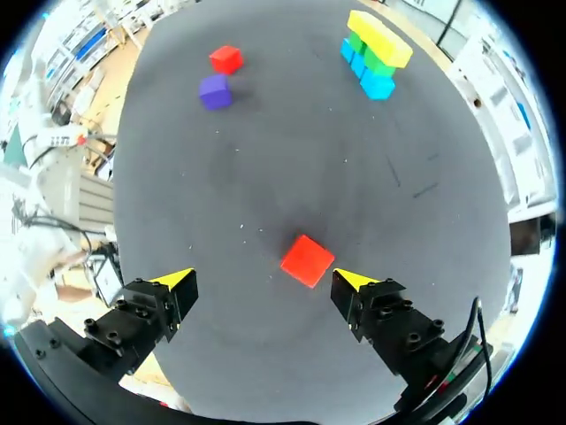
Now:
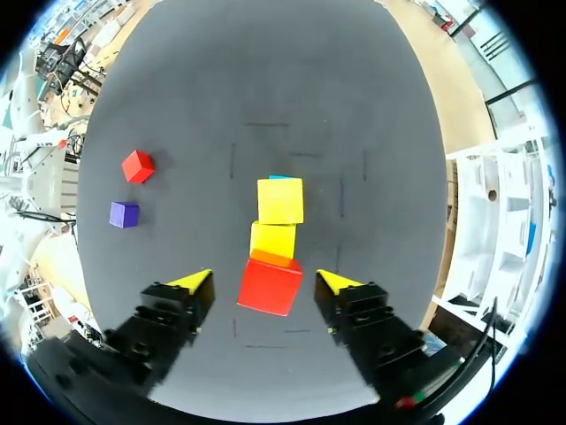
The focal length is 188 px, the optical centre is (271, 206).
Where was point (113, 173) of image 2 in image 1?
[182, 87]
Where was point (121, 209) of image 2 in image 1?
[218, 76]
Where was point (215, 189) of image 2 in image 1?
[307, 59]
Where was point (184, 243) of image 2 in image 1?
[300, 94]
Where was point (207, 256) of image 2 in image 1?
[328, 97]
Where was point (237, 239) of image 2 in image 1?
[345, 81]
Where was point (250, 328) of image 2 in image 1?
[405, 164]
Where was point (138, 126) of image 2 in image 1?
[205, 54]
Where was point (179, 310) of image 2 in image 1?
on the gripper
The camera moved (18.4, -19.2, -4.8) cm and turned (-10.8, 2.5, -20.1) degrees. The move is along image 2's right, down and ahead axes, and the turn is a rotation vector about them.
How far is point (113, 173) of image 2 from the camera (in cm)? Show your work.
Same point in image 1: (182, 87)
Lens distortion: too large to triangulate
Estimated depth ≈ 21.3 cm
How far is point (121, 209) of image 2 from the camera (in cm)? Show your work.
Same point in image 1: (218, 76)
Lens distortion: too large to triangulate
Estimated depth ≈ 18.3 cm
